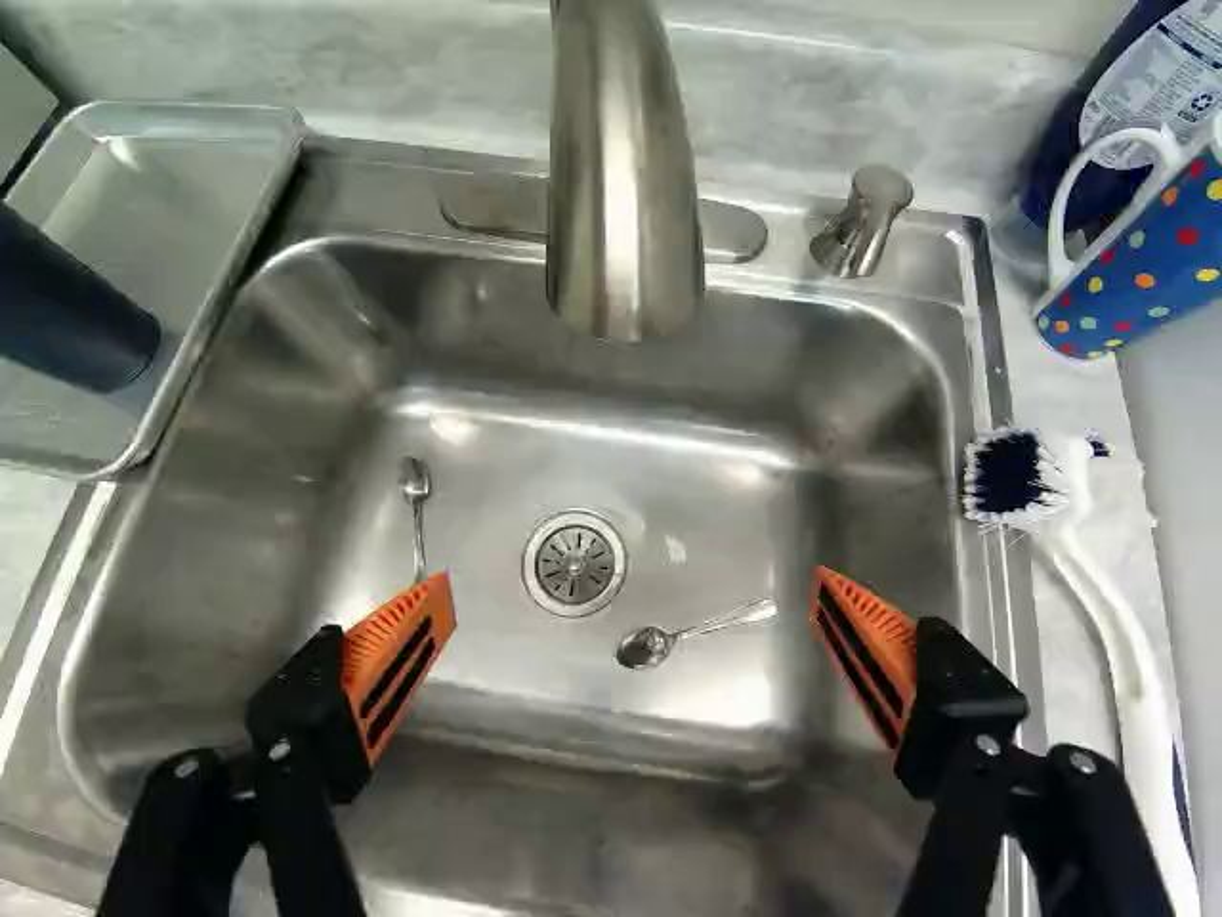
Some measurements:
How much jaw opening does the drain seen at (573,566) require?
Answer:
Something like 11.4 cm.
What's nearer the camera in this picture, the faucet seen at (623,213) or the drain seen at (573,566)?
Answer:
That would be the faucet.
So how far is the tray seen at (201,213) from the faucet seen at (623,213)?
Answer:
It's about 44.6 cm.
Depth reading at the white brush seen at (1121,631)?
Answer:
About 25.6 cm from the camera.
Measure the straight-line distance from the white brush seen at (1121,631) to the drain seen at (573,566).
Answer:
My estimate is 42.8 cm.
